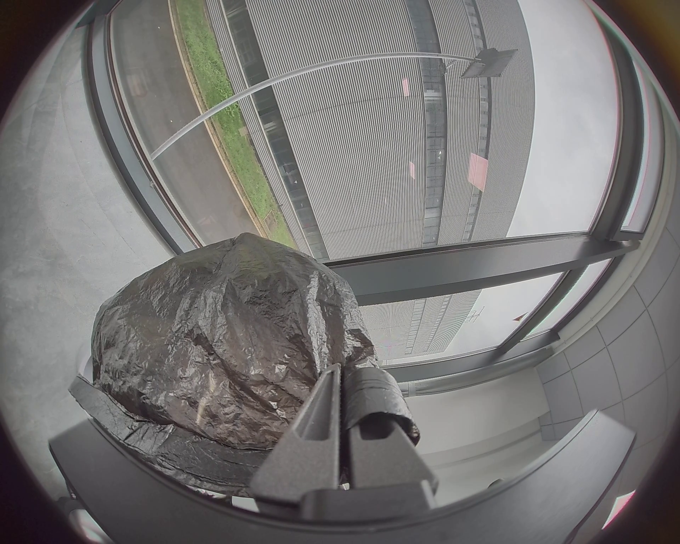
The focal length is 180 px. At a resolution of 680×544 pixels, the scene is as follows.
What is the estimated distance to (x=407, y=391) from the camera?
1.748 meters
